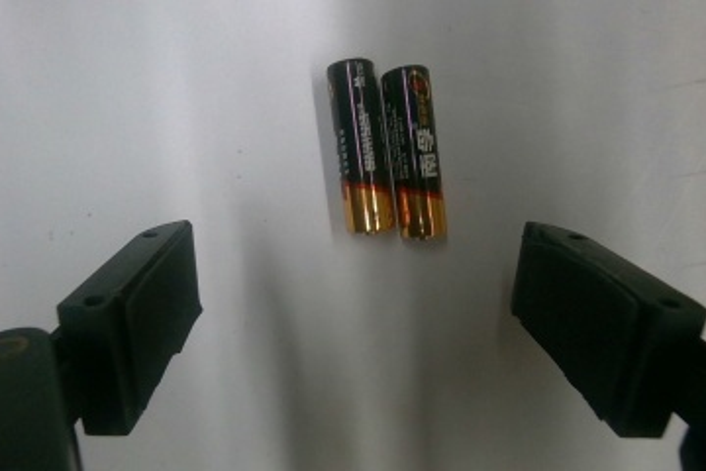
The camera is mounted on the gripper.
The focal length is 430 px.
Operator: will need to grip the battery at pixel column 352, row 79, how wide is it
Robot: Approx. 1.3 cm
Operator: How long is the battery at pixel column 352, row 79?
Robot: Approx. 4.8 cm
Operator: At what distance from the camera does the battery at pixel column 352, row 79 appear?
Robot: Approx. 11.8 cm
